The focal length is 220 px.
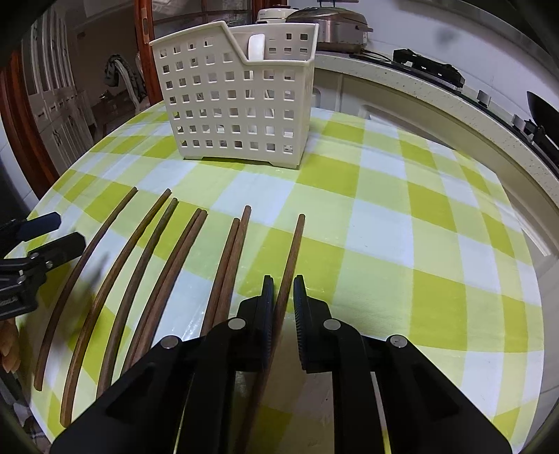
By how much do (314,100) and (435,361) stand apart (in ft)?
2.020

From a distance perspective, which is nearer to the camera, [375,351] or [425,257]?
[375,351]

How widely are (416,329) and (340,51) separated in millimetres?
886

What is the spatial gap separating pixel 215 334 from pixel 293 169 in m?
0.177

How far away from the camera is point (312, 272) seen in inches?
5.49

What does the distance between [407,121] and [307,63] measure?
36.1 cm

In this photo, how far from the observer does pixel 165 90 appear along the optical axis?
15.8 cm

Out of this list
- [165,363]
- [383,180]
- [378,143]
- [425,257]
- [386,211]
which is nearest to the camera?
[165,363]

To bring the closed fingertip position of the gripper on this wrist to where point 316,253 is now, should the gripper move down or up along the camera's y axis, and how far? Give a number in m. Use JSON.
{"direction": "up", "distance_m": 0.021}

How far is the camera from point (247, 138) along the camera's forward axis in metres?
0.191

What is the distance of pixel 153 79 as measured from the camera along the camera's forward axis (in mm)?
730

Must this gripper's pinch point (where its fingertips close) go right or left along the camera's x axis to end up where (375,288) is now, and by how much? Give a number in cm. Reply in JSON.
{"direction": "right", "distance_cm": 6.2}

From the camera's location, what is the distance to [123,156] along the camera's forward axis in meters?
0.256

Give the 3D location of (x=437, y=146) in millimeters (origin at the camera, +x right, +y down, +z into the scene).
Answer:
(269, -145, 277)

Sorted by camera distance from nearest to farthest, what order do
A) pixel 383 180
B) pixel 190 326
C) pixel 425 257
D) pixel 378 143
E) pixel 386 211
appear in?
pixel 190 326 → pixel 425 257 → pixel 386 211 → pixel 383 180 → pixel 378 143

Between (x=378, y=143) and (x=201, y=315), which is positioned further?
(x=378, y=143)

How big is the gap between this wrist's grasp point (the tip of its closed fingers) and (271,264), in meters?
0.021

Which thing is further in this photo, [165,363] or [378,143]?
[378,143]

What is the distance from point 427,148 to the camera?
267 millimetres

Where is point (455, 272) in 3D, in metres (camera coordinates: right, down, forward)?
(0.144, 0.034, 0.134)

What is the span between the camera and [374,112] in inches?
16.32

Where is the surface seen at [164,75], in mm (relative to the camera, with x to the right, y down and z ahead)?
(-113, -150, 144)

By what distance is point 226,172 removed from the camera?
0.209 meters

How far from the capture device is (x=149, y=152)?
25.3cm

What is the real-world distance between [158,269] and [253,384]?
103mm

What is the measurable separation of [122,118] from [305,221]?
4481mm

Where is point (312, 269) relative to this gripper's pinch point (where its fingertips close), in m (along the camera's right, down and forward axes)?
(0.020, -0.011, 0.012)
